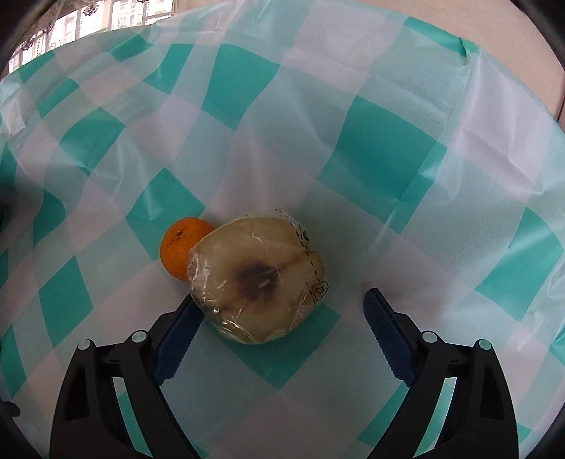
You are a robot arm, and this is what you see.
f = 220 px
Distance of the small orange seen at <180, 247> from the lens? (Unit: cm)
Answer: Approx. 10.6 cm.
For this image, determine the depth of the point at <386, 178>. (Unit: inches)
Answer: Approx. 4.1 in.
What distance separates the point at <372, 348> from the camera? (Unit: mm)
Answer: Approx. 104 mm.
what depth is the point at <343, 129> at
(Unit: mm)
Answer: Approx. 105 mm.
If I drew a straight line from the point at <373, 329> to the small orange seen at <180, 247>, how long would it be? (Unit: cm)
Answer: Approx. 10.9 cm.
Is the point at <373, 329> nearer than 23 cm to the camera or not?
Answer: Yes.
